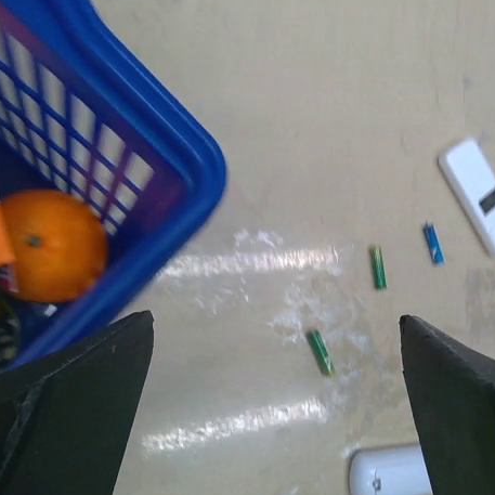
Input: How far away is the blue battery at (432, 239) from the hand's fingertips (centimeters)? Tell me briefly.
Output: Looks like 33.9cm.
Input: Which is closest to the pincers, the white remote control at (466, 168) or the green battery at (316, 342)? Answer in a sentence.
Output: Closer one's the green battery.
